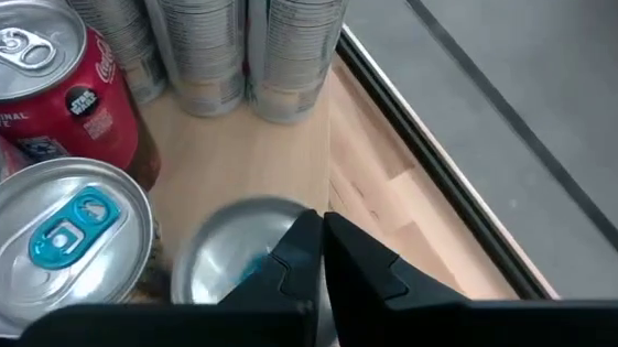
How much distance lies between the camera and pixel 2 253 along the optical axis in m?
0.10

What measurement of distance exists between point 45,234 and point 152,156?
139 millimetres

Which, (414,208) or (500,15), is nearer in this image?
(414,208)

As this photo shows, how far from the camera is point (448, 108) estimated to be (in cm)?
157.3

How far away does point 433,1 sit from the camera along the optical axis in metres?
1.83

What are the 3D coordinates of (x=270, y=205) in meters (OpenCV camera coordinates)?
(-0.025, 0.021, 0.232)

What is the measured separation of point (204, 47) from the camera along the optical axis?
0.21 metres

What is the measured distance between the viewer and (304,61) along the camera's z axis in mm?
211

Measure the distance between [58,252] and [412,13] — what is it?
76.82 inches

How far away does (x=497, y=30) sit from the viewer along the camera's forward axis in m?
1.82

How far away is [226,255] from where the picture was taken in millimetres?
221

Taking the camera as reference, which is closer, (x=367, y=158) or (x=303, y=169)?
(x=303, y=169)

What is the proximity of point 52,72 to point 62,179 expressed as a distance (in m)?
0.06

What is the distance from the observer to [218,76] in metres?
0.23

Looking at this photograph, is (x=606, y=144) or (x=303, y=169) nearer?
(x=303, y=169)

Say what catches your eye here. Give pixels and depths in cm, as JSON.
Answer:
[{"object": "blue-tabbed can", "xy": [232, 262], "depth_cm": 22.0}]

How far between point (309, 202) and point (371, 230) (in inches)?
6.75

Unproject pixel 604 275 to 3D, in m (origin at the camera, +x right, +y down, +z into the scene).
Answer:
(1.094, 0.380, 1.366)
